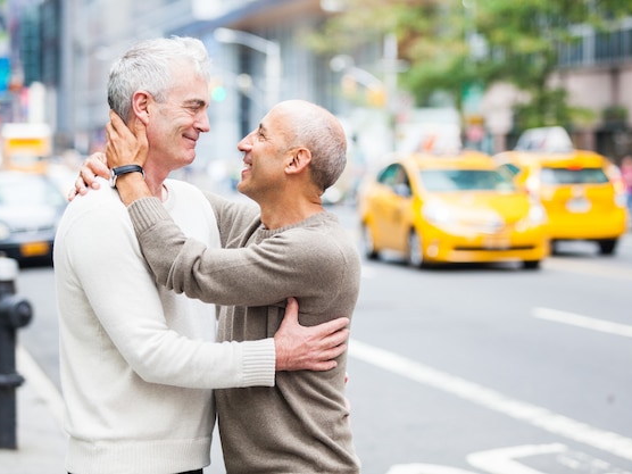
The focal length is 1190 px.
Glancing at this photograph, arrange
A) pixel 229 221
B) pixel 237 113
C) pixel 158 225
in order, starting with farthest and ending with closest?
pixel 237 113 → pixel 229 221 → pixel 158 225

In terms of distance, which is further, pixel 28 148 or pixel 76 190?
pixel 28 148

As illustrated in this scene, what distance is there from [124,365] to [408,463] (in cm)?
372

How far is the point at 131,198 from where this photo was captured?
282cm

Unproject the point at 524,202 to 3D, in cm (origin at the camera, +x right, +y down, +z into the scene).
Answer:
(304, -50, 1726)

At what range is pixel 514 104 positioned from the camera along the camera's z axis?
36900 millimetres

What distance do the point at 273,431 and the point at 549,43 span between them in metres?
32.9

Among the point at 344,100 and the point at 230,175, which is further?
the point at 344,100

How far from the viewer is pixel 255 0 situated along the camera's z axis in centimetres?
7117

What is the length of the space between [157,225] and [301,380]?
0.51 metres

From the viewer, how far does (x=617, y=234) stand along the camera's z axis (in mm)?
20208

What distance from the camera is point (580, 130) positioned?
42238 millimetres

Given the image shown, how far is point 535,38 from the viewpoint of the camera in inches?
1338

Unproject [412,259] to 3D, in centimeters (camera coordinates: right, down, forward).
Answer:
(141, 33, 1738)

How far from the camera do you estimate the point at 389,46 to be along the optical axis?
51.7 meters

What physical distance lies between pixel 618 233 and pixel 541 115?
53.7ft

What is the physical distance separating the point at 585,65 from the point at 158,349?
4083cm

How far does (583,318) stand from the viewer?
12.0 m

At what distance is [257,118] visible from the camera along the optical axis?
77.9 m

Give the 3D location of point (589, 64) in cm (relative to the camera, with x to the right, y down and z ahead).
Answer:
(962, -608, 4167)

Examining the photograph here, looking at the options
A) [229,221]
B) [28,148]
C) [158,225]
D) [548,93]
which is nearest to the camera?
[158,225]

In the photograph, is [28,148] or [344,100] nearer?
[28,148]

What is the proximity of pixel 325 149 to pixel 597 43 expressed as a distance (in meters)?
40.2
